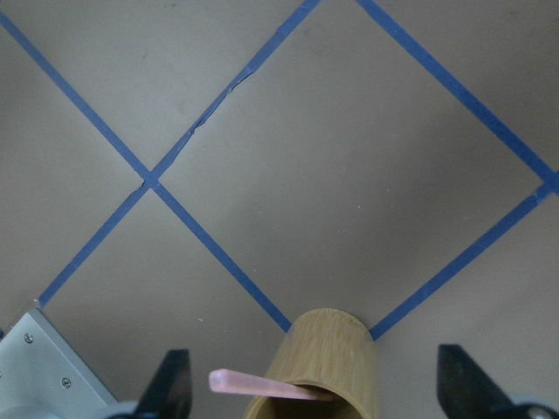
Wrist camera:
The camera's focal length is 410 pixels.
Please verify whether the lens is less than 9 inches from the spot at pixel (538, 63).
(A) Yes
(B) No
Answer: (B) No
How far does the spot at pixel (529, 276) lie from the point of view of this shot?
(A) 5.7 inches
(B) 2.6 inches
(C) 12.4 inches
(D) 1.2 inches
Answer: (C) 12.4 inches
Could you check which is nearer to the camera, the spot at pixel (308, 386) or the spot at pixel (249, 318)?
(A) the spot at pixel (249, 318)
(B) the spot at pixel (308, 386)
Answer: (B) the spot at pixel (308, 386)
